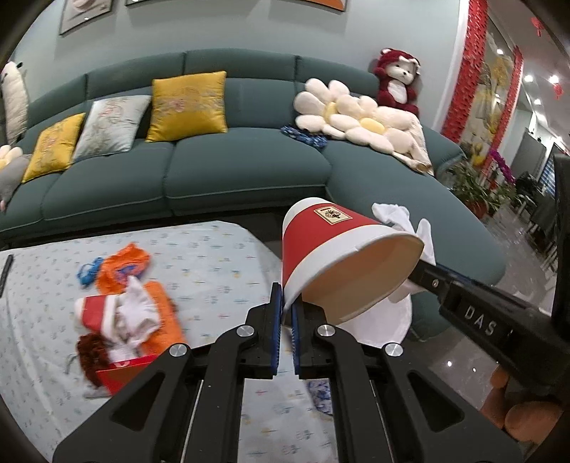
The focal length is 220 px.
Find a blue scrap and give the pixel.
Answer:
[87, 272]

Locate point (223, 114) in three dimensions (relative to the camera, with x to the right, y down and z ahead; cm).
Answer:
(-32.8, -61.2, 100.3)

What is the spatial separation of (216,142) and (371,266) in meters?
0.949

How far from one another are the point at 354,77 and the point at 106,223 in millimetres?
1769

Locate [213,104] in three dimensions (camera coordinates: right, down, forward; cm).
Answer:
(-37.0, -65.1, 95.0)

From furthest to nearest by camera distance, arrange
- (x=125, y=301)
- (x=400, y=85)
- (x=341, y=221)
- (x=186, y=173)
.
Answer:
(x=400, y=85)
(x=186, y=173)
(x=125, y=301)
(x=341, y=221)

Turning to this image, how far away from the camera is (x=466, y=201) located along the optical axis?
4.222 ft

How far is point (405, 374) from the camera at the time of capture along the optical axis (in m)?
0.052

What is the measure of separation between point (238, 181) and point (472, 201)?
5.541ft

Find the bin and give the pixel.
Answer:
[378,321]

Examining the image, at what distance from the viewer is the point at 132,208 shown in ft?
2.339

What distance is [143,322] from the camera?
0.795ft

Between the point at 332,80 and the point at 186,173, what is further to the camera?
the point at 332,80

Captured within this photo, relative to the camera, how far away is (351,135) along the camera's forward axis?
3.693 feet

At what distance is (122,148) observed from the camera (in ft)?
2.545

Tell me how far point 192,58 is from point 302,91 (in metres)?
0.744

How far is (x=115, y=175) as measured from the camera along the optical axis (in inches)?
26.74

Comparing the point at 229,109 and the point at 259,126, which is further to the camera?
the point at 259,126

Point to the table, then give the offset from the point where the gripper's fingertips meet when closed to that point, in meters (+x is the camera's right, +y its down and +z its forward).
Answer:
[214, 256], offset (-0.141, 0.016, 0.284)

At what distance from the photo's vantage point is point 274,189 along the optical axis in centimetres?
88.2
